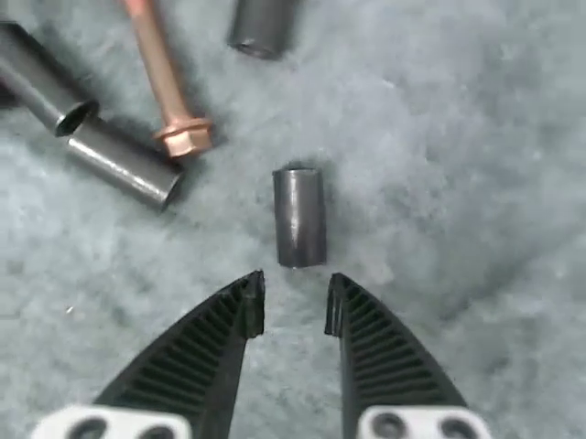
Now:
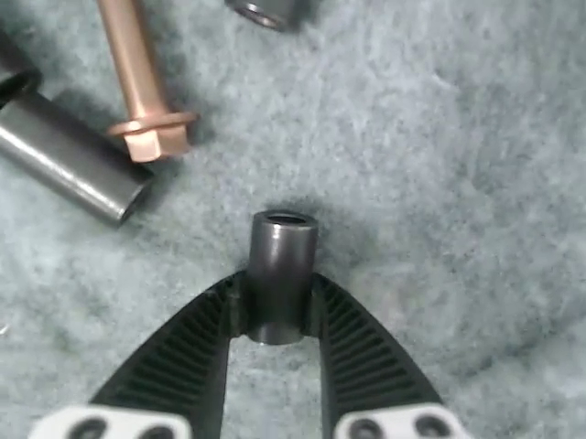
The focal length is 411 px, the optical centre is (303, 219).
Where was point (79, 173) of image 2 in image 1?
[132, 169]
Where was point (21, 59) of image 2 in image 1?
[87, 94]
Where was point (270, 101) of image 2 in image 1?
[265, 111]
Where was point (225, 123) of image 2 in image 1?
[233, 129]
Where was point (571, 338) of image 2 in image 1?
[527, 276]
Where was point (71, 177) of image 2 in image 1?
[126, 172]
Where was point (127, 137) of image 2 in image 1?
[166, 139]
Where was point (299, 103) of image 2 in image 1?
[287, 110]
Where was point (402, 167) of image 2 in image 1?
[370, 150]
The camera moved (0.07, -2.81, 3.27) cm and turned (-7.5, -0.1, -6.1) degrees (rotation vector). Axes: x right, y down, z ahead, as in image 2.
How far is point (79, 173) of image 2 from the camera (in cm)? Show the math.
Same point in image 1: (132, 169)
Lens distortion: small
Corrected for the turn = (132, 169) rotated by (7.5, 0.1, 6.1) degrees = (137, 95)
Disparity in y = 95 − 173 = -78 px
Pixels from centre = 95 − 219 = -124 px
Depth = (focal length × move down − pixels from centre × move ahead) / disparity = (411 × (-2.81) − (-124) × 3.27) / (-78) = (-1154.91 − (-405.48)) / (-78) = -749.43 / (-78) = 9.6 cm
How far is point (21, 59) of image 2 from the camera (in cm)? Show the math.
Same point in image 1: (87, 94)
Lens distortion: small
Corrected for the turn = (87, 94) rotated by (7.5, 0.1, 6.1) degrees = (94, 9)
Disparity in x = 94 − 21 = 73 px
Pixels from centre = 94 − 303 = -209 px
Depth = (focal length × move right − pixels from centre × move ahead) / disparity = (411 × 0.07 − (-209) × 3.27) / 73 = (28.77 − (-683.43)) / 73 = 712.2 / 73 = 9.8 cm
